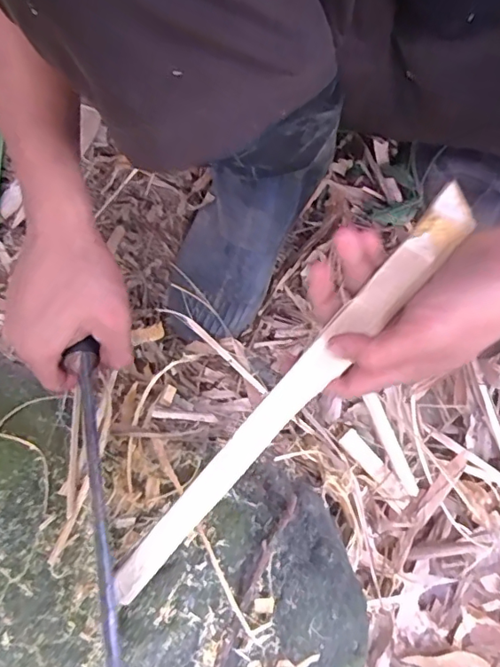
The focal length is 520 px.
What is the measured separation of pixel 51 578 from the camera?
348 mm

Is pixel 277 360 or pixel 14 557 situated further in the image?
pixel 277 360

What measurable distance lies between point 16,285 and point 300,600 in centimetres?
30.6

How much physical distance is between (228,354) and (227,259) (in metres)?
0.094

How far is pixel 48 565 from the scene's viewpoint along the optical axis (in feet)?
1.152

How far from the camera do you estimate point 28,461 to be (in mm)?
391

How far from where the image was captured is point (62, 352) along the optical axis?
1.175 ft

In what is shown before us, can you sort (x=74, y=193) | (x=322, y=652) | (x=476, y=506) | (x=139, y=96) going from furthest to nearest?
(x=476, y=506) > (x=322, y=652) > (x=74, y=193) > (x=139, y=96)

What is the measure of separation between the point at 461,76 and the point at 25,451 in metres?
0.444

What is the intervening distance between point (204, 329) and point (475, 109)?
0.292m

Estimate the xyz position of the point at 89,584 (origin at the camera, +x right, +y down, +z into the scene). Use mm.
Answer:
(-108, 169, 351)

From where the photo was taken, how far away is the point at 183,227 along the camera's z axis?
22.80 inches

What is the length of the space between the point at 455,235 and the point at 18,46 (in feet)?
0.983

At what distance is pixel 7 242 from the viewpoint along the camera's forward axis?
0.549 meters

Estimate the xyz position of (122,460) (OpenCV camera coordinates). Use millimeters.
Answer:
(-104, 104, 423)

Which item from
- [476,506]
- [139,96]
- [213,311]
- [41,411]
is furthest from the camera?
[476,506]

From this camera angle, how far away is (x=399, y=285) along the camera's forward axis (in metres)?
0.316

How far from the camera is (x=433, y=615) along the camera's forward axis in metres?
0.604

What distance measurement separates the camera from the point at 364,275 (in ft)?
1.052

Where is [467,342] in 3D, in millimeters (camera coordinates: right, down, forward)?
(116, 5, 276)

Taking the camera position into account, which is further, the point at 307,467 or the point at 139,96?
the point at 307,467

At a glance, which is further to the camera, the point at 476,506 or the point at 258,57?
the point at 476,506

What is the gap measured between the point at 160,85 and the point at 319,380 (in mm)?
188
